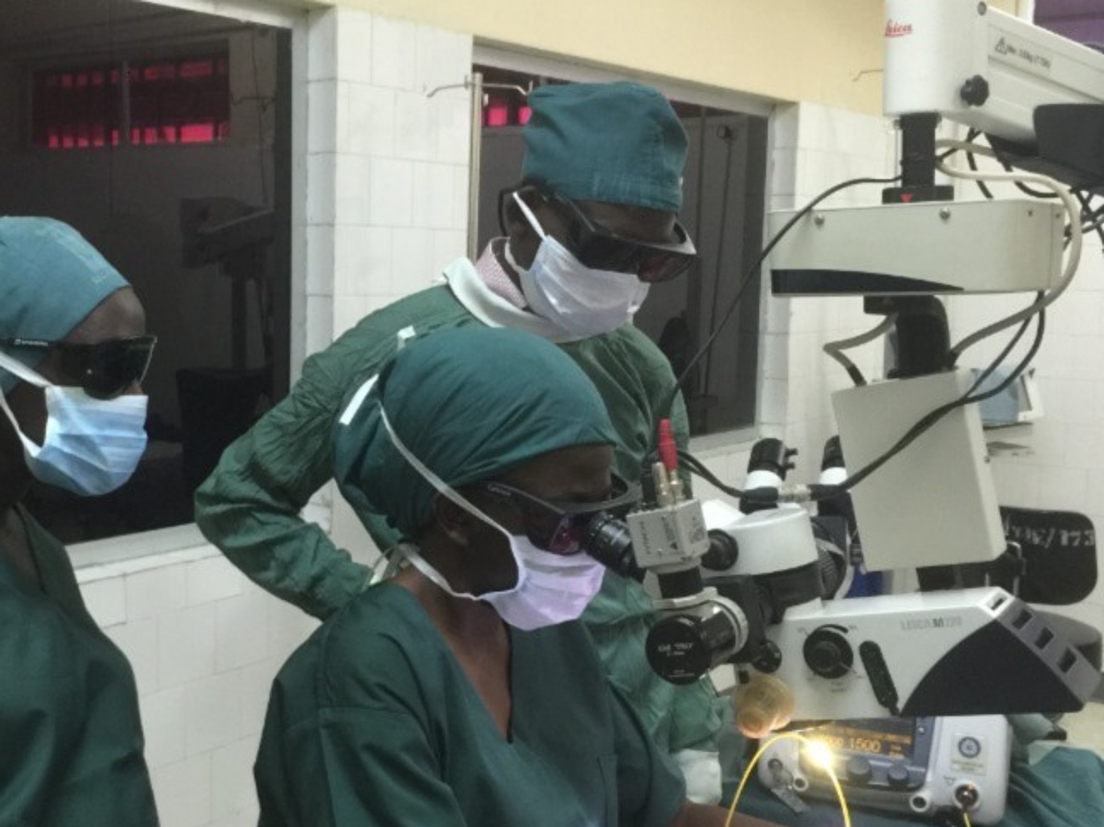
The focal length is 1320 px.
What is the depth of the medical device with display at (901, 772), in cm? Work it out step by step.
Opposite edges: (762, 754), (1009, 777)
Physical size ≈ 38.7 cm
Size in pixels = √((1009 - 762)² + (777 - 754)²) = 248 px
Distance from the camera = focal length · physical size / size in pixels = 1320 · 38.7 / 248 = 206.0 cm
